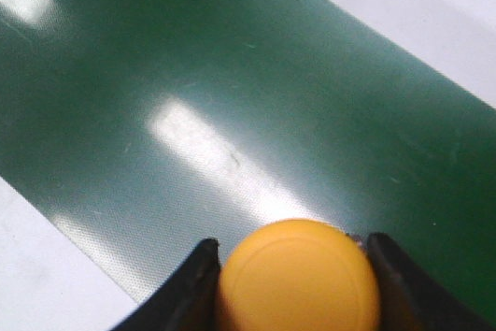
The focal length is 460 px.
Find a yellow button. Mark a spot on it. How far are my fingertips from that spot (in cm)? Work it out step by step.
Where the fingertips would meet: pixel (303, 273), depth ≈ 11.7 cm
Yellow button: pixel (299, 294), depth ≈ 9.5 cm
Forward = object depth - fingertip depth = 9.5 - 11.7 = -2.2 cm
Right of the fingertips ≈ -0.1 cm
Down from the fingertips ≈ -0.2 cm
Straight-line distance = √(forward² + right² + down²) = √((-2.2)² + (-0.1)² + (-0.2)²) = 2.2 cm
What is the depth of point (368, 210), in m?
0.181
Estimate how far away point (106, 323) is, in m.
0.250
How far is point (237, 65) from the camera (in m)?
0.201
